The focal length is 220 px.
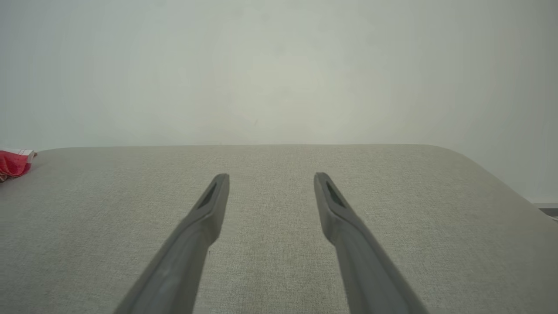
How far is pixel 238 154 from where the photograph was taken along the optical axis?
1.311 ft

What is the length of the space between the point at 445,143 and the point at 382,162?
0.333 meters

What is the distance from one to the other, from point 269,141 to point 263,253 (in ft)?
1.346

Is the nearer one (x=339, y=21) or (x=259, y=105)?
(x=339, y=21)

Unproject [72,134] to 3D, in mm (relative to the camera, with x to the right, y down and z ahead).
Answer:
(-641, -72, 642)

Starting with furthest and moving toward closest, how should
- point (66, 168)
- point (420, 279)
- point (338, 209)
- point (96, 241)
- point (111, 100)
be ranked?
point (111, 100)
point (66, 168)
point (96, 241)
point (420, 279)
point (338, 209)

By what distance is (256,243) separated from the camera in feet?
0.721

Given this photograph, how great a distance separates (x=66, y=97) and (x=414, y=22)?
0.914 m

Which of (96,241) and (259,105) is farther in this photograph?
(259,105)

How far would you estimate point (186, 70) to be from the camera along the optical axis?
0.527 m

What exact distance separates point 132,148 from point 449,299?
54.5 centimetres

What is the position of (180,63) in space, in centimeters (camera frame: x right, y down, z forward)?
(-24.1, -23.2, 52.0)

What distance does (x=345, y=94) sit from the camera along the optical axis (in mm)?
522

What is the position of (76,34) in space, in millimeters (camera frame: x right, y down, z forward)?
(-504, -309, 504)

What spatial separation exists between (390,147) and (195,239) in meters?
0.429

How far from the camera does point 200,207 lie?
0.085 metres

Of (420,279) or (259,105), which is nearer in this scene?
(420,279)

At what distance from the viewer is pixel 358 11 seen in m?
0.440

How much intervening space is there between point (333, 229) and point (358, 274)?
0.021 meters

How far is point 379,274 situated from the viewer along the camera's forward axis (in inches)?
2.39

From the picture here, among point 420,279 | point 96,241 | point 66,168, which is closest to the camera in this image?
point 420,279

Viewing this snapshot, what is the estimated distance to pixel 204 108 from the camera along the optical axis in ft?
1.864

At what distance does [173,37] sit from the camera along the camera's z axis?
0.493 metres
